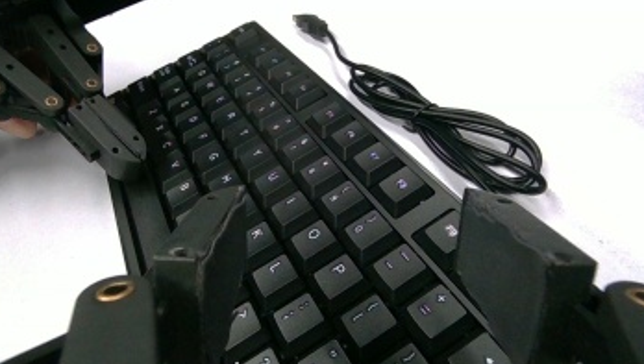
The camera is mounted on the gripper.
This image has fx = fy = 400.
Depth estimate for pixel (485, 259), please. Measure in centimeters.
It's 8.6 cm away.
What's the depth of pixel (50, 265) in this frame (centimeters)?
Maybe 19.9 cm.
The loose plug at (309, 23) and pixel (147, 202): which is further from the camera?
The loose plug at (309, 23), I'd say.
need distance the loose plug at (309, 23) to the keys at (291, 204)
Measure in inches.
~6.8 in
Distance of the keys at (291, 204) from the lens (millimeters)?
Maybe 166 mm.
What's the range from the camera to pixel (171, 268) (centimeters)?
Depth: 6.5 cm.
